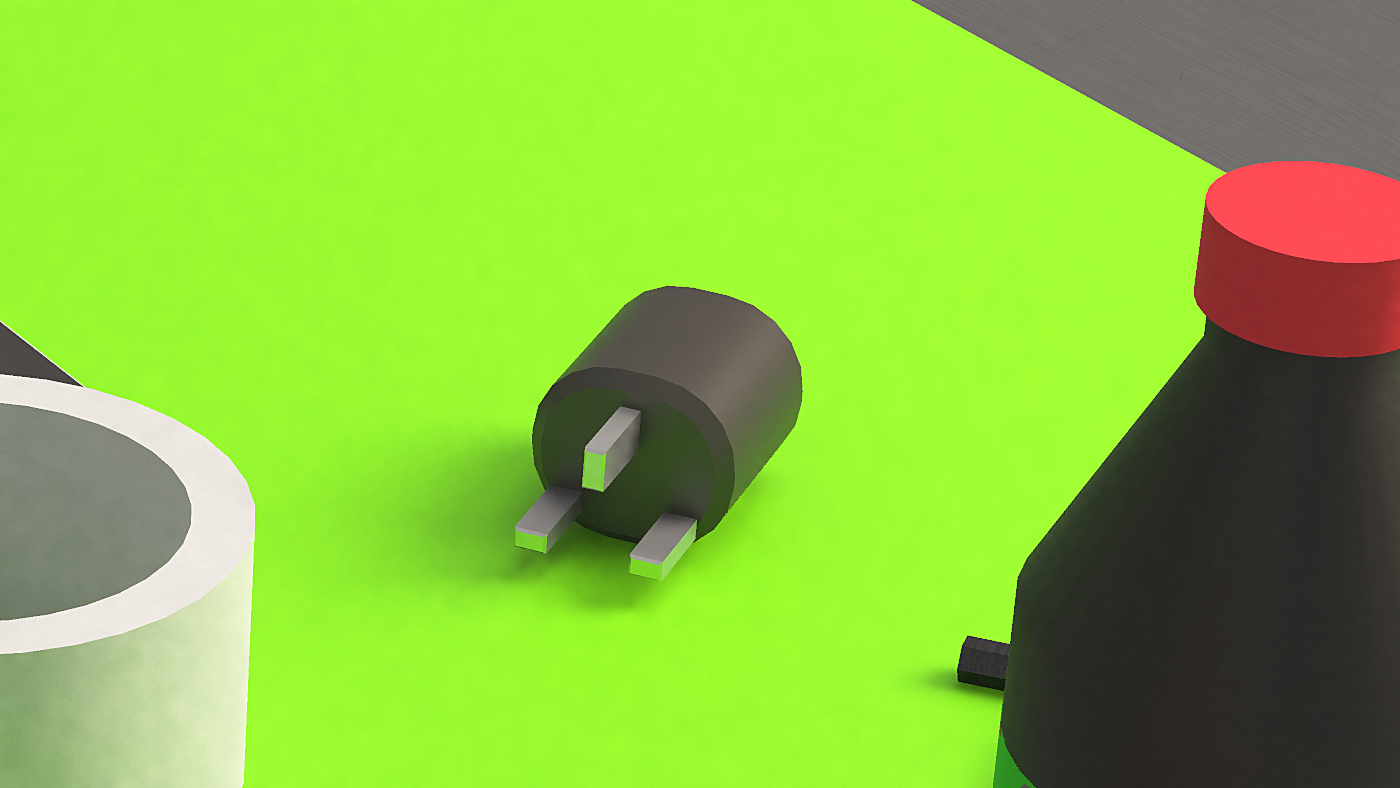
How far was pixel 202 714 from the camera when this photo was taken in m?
0.89

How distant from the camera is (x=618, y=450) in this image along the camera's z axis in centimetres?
98.2

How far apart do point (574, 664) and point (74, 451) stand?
9.7 centimetres

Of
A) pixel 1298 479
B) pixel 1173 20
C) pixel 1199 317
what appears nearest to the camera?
pixel 1298 479

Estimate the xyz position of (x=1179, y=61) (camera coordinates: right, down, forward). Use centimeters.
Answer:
(28.9, -20.1, 333.7)

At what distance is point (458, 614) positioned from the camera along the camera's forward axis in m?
0.98

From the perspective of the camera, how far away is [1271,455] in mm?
691

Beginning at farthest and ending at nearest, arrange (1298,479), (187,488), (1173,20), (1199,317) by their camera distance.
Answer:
(1173,20) → (1199,317) → (187,488) → (1298,479)

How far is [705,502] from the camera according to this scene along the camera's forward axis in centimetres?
99.4

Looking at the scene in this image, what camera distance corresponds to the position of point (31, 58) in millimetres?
1179

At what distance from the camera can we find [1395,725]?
27.30 inches

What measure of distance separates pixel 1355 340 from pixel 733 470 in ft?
1.04

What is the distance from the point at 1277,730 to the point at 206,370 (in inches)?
15.87

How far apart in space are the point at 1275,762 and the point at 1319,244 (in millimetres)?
65

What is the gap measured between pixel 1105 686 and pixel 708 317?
0.32m

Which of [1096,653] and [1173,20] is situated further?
[1173,20]

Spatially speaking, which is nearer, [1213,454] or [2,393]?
[1213,454]

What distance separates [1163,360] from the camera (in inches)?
42.89

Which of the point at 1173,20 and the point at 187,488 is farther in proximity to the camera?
the point at 1173,20

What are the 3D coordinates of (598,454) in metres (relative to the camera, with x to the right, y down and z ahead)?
(-0.018, 0.011, 0.975)

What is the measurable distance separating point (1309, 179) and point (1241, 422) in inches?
1.31

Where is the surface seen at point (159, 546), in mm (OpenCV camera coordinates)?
(-90, 26, 926)

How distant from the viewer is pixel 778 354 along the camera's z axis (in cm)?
101.6
